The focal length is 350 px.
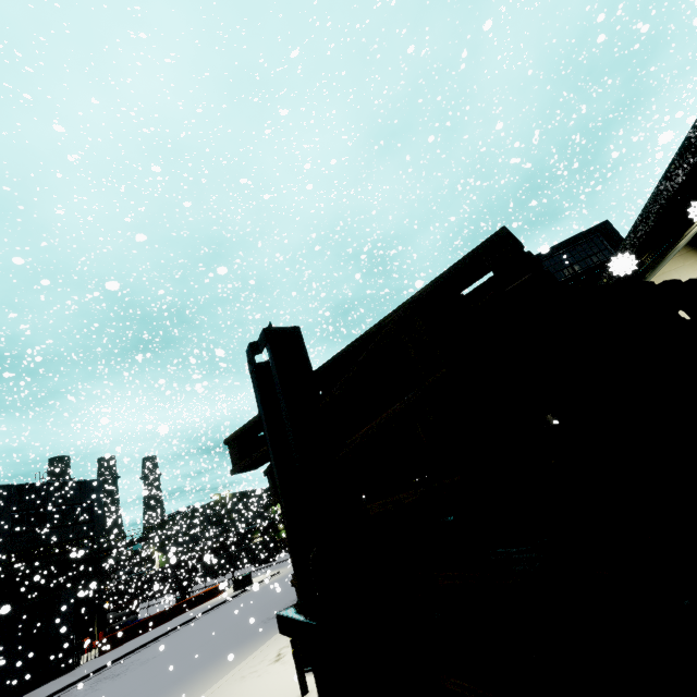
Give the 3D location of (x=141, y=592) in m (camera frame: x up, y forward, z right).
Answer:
(-53.27, 75.94, -45.21)

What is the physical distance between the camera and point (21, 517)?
31.1 metres

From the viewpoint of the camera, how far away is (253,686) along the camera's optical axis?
10.2 m

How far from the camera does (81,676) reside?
66.6 feet

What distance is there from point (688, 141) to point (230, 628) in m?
26.8

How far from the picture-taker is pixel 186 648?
19312 mm

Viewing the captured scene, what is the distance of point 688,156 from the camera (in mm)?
2939

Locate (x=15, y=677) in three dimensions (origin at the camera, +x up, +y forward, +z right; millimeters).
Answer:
(-20191, 21359, -20392)

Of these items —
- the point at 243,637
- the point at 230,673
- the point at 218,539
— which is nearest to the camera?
the point at 230,673

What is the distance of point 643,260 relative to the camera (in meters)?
4.85

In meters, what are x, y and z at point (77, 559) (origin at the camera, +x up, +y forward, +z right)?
(-20.11, 33.25, -25.82)

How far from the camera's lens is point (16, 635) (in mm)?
22188

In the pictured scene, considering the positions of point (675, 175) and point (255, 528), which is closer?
point (675, 175)

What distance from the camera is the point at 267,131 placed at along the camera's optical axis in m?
7.93

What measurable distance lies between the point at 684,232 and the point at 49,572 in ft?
153

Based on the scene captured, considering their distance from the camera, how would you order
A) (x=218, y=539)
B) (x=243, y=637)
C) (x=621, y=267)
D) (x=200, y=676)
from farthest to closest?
(x=218, y=539)
(x=243, y=637)
(x=200, y=676)
(x=621, y=267)

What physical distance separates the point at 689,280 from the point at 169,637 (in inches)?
1330

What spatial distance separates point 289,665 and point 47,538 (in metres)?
34.2

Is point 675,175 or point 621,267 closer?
point 621,267

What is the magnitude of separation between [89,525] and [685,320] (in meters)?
47.6

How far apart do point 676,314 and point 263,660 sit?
16.0 meters

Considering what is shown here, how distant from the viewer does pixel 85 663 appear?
24.3 metres

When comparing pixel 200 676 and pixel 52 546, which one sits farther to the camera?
pixel 52 546
